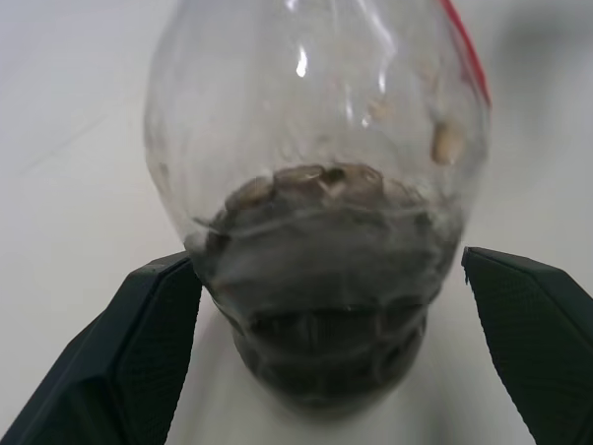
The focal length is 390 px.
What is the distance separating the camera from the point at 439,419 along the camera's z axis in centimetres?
10.5

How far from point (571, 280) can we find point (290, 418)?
8.2cm

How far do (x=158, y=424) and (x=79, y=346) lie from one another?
0.067 feet

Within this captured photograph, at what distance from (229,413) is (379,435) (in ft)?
0.14

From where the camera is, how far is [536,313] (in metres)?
0.07

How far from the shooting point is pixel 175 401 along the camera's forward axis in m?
0.07

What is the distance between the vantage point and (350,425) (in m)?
0.11

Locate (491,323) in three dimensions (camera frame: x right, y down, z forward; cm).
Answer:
(4.5, 2.3, 8.7)

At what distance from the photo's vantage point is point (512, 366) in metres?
0.08

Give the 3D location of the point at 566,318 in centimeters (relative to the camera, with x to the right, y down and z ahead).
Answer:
(4.6, 1.6, 6.4)

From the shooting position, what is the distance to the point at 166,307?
0.07 meters

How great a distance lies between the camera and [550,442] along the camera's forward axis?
6.6 cm

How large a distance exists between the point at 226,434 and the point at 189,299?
1.92 inches

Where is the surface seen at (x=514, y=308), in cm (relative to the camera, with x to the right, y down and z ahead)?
(4.5, 1.8, 7.8)

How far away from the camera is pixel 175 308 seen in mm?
78

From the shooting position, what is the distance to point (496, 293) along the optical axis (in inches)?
3.32

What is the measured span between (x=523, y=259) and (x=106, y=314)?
0.09 meters
